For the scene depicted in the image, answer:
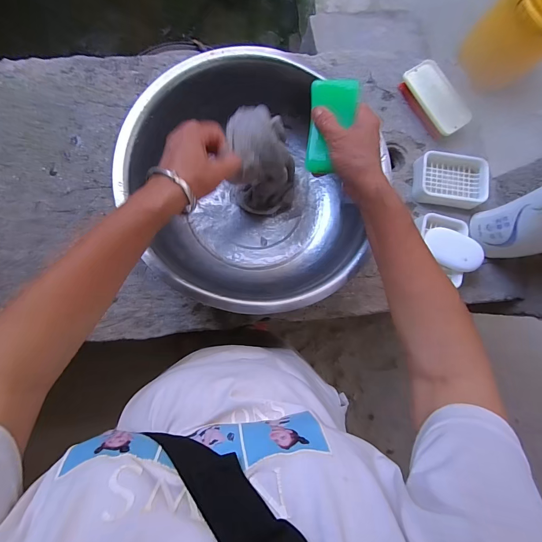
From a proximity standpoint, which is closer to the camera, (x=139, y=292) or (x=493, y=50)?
(x=139, y=292)

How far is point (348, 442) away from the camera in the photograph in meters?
0.228

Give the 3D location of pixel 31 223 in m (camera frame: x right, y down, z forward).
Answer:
(-0.383, -0.077, 0.501)

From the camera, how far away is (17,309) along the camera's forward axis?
0.248 metres

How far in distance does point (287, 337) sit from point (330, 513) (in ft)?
3.387

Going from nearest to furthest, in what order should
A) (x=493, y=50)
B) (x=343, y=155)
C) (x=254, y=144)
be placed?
(x=343, y=155)
(x=254, y=144)
(x=493, y=50)

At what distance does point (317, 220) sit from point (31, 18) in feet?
5.806

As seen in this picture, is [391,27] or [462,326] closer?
[462,326]

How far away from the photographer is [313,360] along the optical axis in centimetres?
121.3

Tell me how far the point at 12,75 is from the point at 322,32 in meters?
0.583

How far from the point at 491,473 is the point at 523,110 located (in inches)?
66.21

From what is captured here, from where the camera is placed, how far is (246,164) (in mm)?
387

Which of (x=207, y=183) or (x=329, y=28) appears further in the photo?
(x=329, y=28)

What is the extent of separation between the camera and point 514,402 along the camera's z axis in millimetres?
1363

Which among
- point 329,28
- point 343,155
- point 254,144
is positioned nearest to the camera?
point 343,155

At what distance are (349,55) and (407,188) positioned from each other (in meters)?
0.264

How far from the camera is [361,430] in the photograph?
1.155m

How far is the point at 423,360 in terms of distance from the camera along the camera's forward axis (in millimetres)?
310

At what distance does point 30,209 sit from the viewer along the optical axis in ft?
1.640

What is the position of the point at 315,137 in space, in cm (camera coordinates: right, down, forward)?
(5.4, -16.3, 38.4)

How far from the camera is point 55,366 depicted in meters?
0.275

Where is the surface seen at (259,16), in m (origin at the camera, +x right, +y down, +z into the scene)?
(-0.056, -1.221, 1.500)

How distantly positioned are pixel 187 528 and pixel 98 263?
202 millimetres
